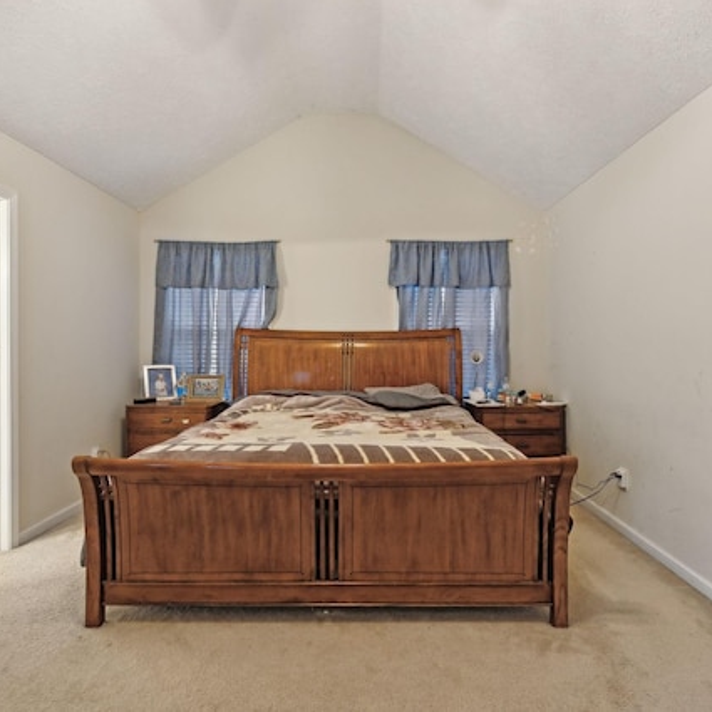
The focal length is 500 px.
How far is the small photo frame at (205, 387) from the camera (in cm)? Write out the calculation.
Opposite edges: (184, 386), (225, 386)
Actual span ≈ 34.7 cm
Span in pixels = 225 - 184 = 41 px
Distance = focal length · actual span / span in pixels = 500 · 34.7 / 41 = 423.2 cm
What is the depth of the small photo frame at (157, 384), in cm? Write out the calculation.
Opposite edges: (159, 363), (159, 400)
Actual span ≈ 31.8 cm
Span in pixels = 400 - 363 = 37 px
Distance = focal length · actual span / span in pixels = 500 · 31.8 / 37 = 429.7 cm
